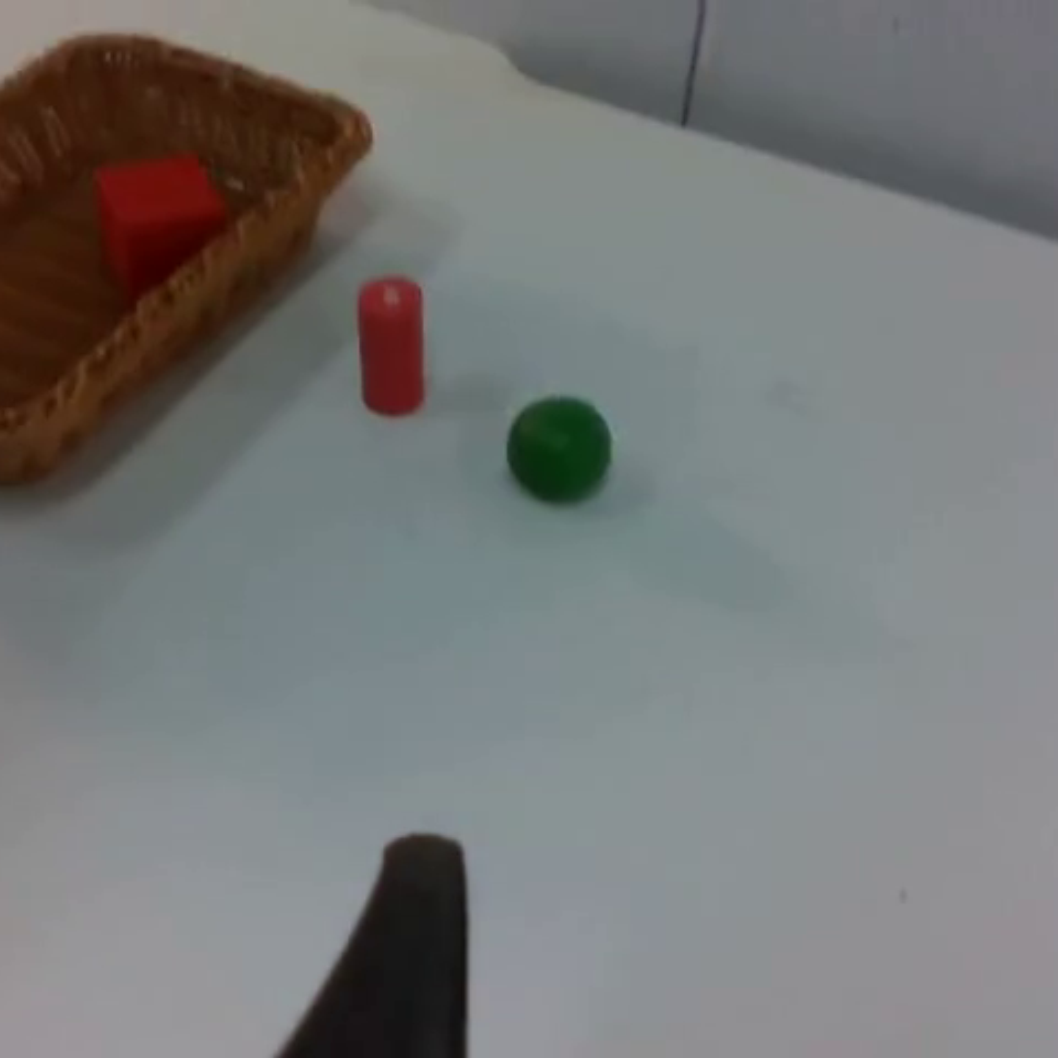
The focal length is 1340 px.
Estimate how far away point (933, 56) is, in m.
0.741
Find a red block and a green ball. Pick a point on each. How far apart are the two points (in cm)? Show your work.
Red block: at (162, 208), depth ≈ 63.3 cm
Green ball: at (558, 441), depth ≈ 55.9 cm
Offset across the image ≈ 21.3 cm
Depth offset = 63.3 - 55.9 = 7.4 cm
Total distance = √(offset across the image² + depth offset²) = √(21.3² + 7.4²) = 22.5 cm
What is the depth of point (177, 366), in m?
0.651
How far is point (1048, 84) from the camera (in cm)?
72.0
